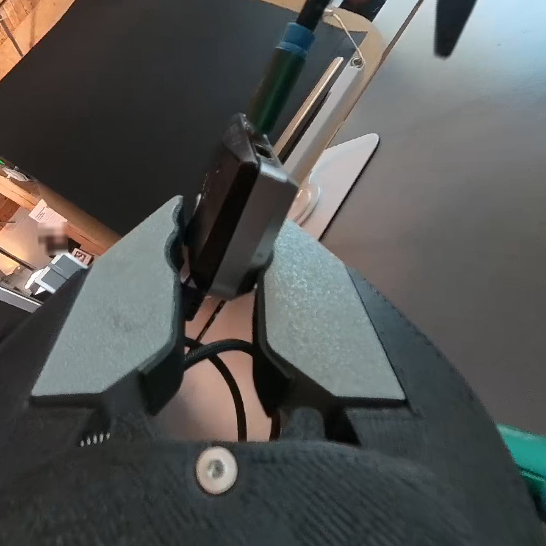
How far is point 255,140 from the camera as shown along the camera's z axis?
9.9 cm

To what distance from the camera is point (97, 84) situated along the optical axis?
33.7cm

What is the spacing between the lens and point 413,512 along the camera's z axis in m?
0.054

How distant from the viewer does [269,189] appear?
85 millimetres

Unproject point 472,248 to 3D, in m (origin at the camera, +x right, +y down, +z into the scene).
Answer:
(0.120, -0.018, 0.232)

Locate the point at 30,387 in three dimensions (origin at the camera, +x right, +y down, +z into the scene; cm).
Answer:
(-4.6, 2.1, 6.1)

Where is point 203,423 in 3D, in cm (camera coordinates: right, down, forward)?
(-7.1, 14.4, 34.8)

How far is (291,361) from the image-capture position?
0.073 m

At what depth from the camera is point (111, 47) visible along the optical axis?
35.5cm

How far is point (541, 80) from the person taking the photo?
264 mm

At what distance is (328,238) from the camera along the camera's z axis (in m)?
0.363

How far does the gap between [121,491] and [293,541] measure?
24 mm

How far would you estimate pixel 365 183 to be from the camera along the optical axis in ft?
1.213

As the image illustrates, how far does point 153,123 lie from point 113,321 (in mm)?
294
